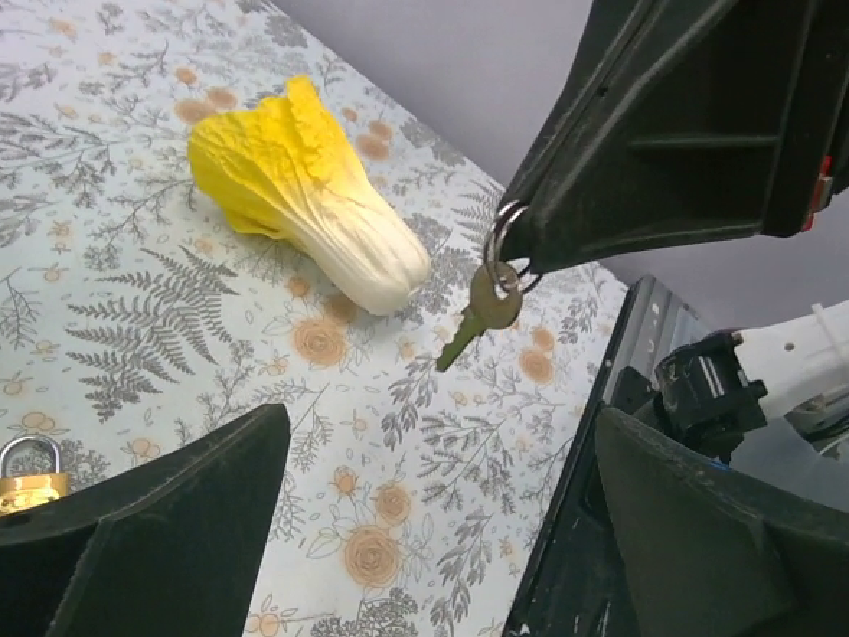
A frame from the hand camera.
Q: Which side of the small padlock located at x=19, y=493, right or left, should a spoon go if it must sit between the small padlock located at x=19, y=493 and the key located at x=490, y=310 in the picture?
A: right
Q: A curtain is lowered over the photo from its top edge. Which of the key located at x=490, y=310 or the small padlock located at x=19, y=493 gets covered first?
A: the key
Q: If this photo were mirrored by mistake, on which side of the key located at x=490, y=310 would the small padlock located at x=19, y=493 appear, left or right?
A: right
Q: Would the key located at x=490, y=310 lead if the key located at x=490, y=310 and the small padlock located at x=19, y=493 got reeled in toward the camera together?
A: yes
Q: If pixel size alone were used to judge real size, would that method underestimate or overestimate the small padlock located at x=19, y=493 relative to the key located at x=490, y=310?
A: underestimate
Q: If the image is covered over from the top downward, is the small padlock located at x=19, y=493 hidden before the key located at x=490, y=310?
A: no
